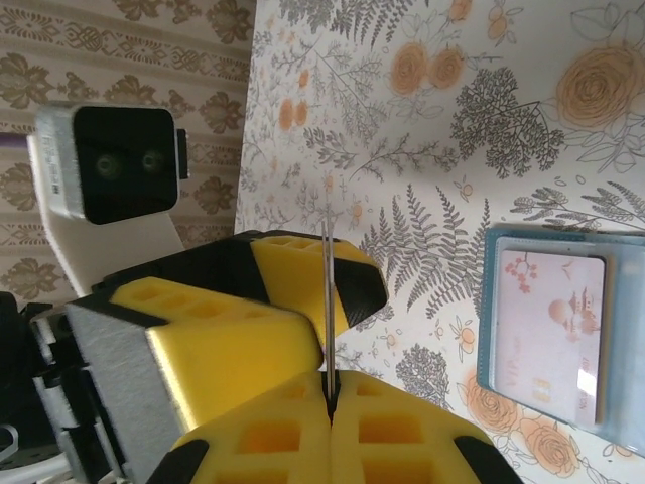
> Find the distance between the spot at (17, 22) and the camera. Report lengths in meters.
0.493 m
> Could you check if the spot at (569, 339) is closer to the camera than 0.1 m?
no
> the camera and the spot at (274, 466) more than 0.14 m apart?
no
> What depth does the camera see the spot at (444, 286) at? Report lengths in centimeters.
28.7 cm
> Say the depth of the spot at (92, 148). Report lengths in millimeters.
135 mm
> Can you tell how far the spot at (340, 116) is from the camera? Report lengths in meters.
0.394 m
